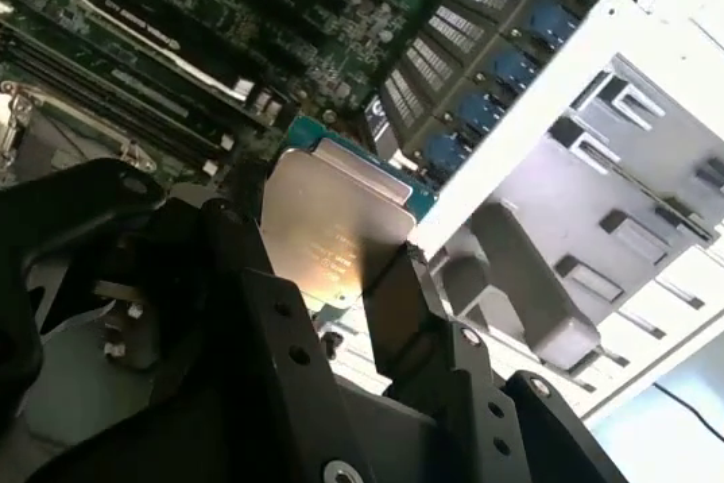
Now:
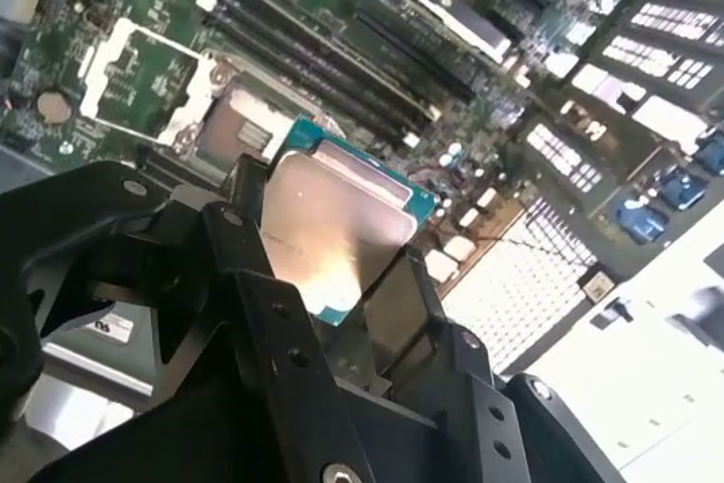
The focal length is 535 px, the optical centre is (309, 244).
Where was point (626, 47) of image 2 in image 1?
[396, 81]
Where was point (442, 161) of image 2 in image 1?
hidden
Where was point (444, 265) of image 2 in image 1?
hidden
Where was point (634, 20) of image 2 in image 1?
[408, 54]
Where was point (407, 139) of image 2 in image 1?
[206, 167]
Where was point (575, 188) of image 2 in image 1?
hidden
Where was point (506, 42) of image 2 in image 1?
[246, 83]
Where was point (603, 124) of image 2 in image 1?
hidden
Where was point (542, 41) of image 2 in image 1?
[331, 72]
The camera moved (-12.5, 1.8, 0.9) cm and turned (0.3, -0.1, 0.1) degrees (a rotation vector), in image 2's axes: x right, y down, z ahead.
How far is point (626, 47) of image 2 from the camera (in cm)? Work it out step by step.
In image 1: (396, 81)
Lens distortion: small
Corrected for the turn = (396, 81) rotated by (-0.3, 0.1, -0.1) degrees = (397, 84)
Disparity in x = 397 − 626 = -229 px
Pixels from centre = 397 − 309 = 88 px
Depth = (focal length × move right − pixels from centre × move ahead) ÷ disparity = (535 × (-12.5) − 88 × 0.9) ÷ (-229) = (-6687.5 − 79.2) ÷ (-229) = -6766.7 ÷ (-229) = 29.5 cm
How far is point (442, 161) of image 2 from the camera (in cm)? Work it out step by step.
In image 1: hidden, so can't triangulate
Depth by eye ≈ 34.6 cm
